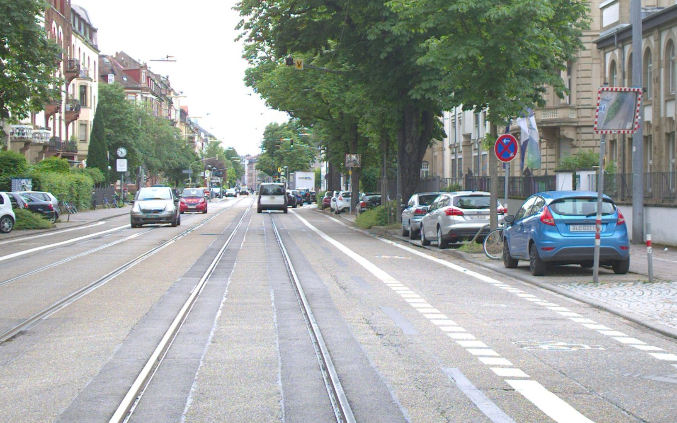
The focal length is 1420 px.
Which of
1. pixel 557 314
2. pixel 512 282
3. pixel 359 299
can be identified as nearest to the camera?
pixel 557 314

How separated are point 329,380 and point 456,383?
1008 mm

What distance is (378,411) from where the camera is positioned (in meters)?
9.53

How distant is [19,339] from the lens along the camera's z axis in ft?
45.5

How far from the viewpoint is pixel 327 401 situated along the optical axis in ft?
32.8

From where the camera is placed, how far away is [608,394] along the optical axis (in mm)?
10923

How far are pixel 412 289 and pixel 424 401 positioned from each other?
1054cm

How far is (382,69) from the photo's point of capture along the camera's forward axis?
52.2 m

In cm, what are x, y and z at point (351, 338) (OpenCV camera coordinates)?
(13, 126, 1422)

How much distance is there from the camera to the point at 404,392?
10.5 meters

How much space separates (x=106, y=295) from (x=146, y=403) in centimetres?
932

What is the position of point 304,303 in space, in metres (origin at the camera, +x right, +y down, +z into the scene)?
(-0.44, 1.16, 18.11)

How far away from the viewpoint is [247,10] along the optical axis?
53805mm

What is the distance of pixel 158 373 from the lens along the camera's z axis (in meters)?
11.2

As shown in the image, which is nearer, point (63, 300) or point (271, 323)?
point (271, 323)

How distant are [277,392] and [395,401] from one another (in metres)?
0.91

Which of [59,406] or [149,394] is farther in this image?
[149,394]

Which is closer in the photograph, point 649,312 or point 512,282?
point 649,312

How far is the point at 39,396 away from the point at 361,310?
7.72 m

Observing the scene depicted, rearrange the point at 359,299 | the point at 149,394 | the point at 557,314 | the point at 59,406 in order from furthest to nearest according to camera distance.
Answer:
the point at 359,299, the point at 557,314, the point at 149,394, the point at 59,406

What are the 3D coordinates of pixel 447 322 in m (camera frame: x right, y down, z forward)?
(1.24, 1.25, 16.23)

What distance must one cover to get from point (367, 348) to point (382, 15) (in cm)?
3777

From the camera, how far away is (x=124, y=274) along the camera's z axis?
24.1 metres
